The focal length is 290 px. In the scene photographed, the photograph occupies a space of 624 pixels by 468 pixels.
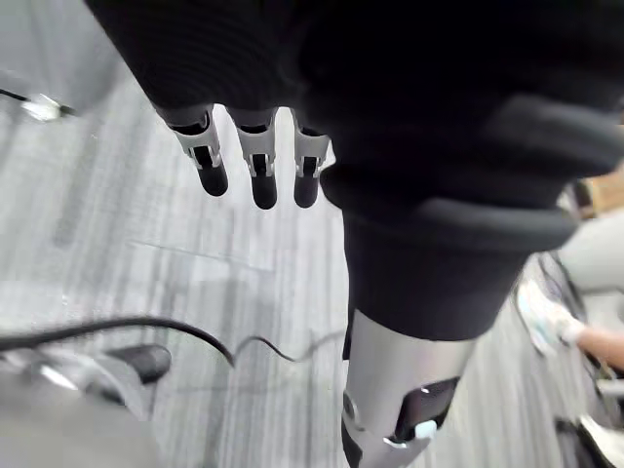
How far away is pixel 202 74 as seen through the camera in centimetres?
7.1

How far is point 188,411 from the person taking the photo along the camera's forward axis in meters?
0.56

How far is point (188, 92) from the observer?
78 mm

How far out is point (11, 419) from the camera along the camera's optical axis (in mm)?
163

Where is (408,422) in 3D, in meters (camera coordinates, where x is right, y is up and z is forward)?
(0.028, -0.055, 0.091)

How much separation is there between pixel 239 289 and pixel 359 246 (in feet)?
2.05

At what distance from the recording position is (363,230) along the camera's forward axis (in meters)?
0.07

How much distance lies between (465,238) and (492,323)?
39mm

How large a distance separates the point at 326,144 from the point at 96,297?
56.8 centimetres

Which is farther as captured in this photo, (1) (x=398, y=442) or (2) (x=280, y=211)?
(2) (x=280, y=211)

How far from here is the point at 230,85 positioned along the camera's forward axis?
0.239 feet

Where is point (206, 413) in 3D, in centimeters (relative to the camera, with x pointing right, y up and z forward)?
(-21.5, -32.7, 56.9)

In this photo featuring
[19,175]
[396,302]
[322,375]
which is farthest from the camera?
[322,375]

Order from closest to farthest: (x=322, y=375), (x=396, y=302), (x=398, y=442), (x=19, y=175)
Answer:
(x=396, y=302) < (x=398, y=442) < (x=19, y=175) < (x=322, y=375)

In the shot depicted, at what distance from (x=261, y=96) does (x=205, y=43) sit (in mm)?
17

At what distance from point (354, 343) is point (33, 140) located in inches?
29.01

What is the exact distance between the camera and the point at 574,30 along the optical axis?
0.133 feet

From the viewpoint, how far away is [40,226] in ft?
1.71

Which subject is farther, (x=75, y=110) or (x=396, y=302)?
(x=75, y=110)

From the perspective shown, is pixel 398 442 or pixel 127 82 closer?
pixel 398 442

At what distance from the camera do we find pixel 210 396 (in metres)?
0.58

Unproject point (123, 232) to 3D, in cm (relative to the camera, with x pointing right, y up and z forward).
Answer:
(-38.3, 2.4, 58.0)

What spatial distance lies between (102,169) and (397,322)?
2.306ft
